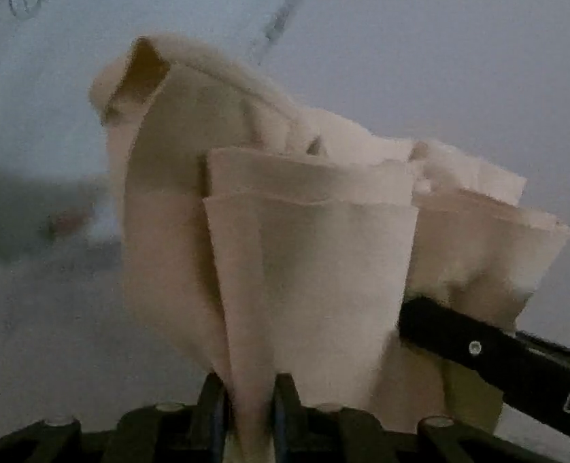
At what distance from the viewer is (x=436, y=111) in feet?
1.31

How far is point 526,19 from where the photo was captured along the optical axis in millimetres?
358

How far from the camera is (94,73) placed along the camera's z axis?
41.1cm

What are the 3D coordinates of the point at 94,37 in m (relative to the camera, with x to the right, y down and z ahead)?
(-0.159, -0.165, 0.388)

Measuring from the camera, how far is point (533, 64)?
1.160 ft

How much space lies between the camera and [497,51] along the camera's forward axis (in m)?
0.37

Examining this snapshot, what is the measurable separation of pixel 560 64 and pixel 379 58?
0.16m

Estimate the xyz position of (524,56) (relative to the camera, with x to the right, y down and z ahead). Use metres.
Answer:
(0.192, -0.140, 0.358)

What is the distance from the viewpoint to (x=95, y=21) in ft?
1.25

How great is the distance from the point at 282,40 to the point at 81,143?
221mm

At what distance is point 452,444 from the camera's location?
0.08m

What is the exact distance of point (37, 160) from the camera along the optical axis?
42.5cm

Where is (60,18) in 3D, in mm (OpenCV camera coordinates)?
(-177, -173, 357)

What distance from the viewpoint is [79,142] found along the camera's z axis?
17.50 inches
